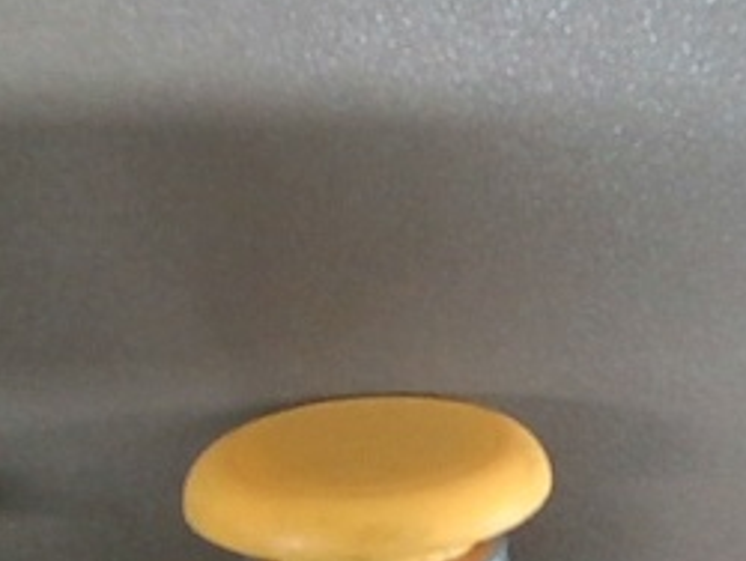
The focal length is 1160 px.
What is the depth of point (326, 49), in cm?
12.9
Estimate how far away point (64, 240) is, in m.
0.132
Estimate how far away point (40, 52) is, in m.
0.126
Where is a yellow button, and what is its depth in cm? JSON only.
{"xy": [356, 490], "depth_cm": 12.4}
